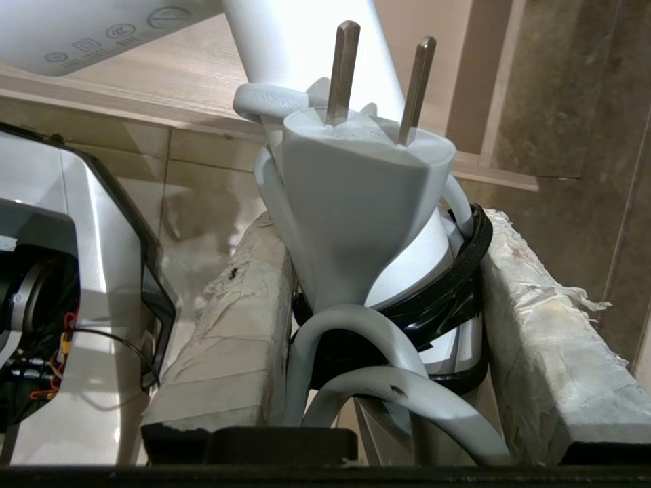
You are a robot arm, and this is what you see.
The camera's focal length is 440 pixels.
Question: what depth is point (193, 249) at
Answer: Around 0.906 metres.

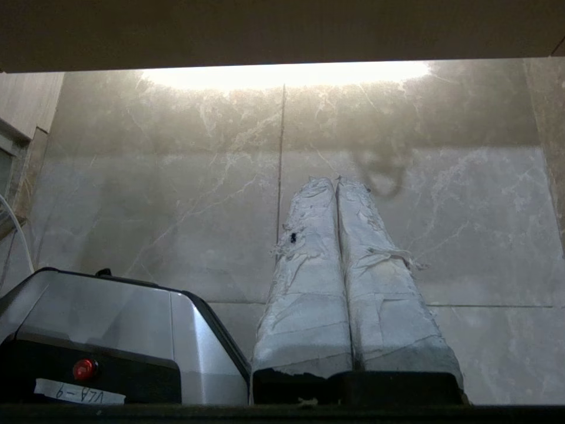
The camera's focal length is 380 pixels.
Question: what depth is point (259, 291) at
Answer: Around 0.761 metres.

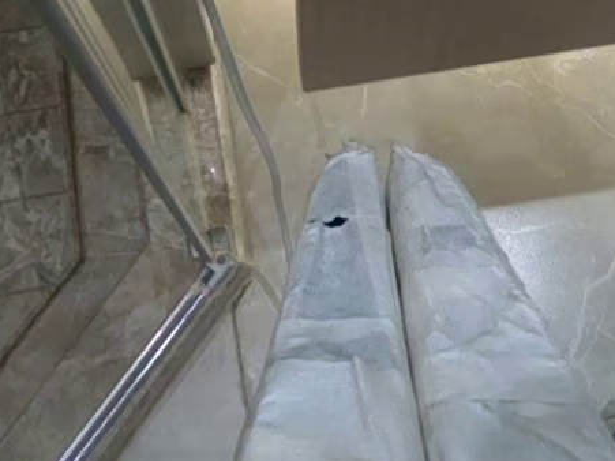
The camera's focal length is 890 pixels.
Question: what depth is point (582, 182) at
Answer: Around 0.790 metres.

